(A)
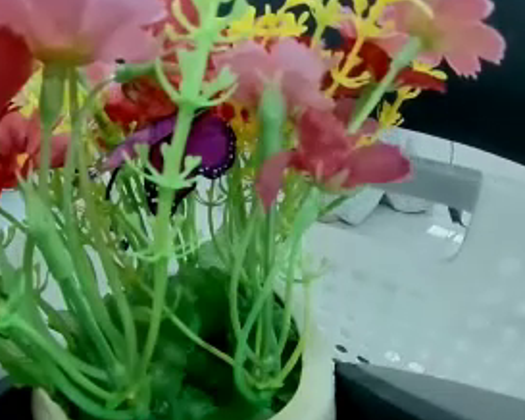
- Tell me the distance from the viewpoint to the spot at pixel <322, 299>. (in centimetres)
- The camera is 83.1 centimetres from the spot at pixel <322, 299>.
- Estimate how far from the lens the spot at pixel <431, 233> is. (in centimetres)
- Approximately 101.9 centimetres.
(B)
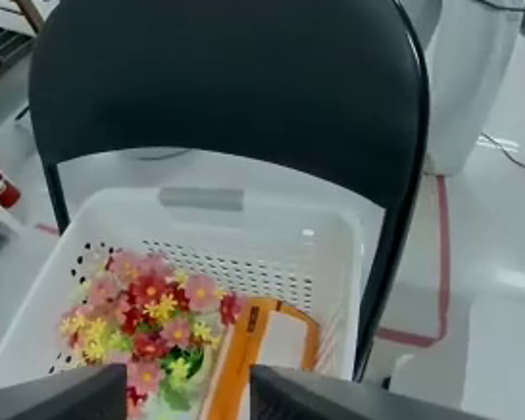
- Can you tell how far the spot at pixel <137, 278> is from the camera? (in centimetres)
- 23.7 centimetres or so.
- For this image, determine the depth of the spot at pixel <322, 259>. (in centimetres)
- It's about 24.8 centimetres away.
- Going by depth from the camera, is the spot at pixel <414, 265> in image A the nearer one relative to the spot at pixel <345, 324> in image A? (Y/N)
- N
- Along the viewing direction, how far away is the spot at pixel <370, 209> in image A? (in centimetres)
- The camera is 116.1 centimetres from the spot at pixel <370, 209> in image A.
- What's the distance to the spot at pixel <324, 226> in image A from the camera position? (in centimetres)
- It's roughly 110.5 centimetres from the lens.
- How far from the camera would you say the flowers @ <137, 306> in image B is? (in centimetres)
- The camera is 22.5 centimetres from the flowers @ <137, 306> in image B.
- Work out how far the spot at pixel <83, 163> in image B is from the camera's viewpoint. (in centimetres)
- It's 139.0 centimetres away.
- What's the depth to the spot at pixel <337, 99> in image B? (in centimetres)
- Estimated at 20.4 centimetres.
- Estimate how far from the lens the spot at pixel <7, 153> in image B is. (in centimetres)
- 151.4 centimetres.
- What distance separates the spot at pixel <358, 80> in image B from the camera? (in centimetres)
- 19.3 centimetres from the camera.
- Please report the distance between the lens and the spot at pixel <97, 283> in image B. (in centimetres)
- Estimated at 24.1 centimetres.
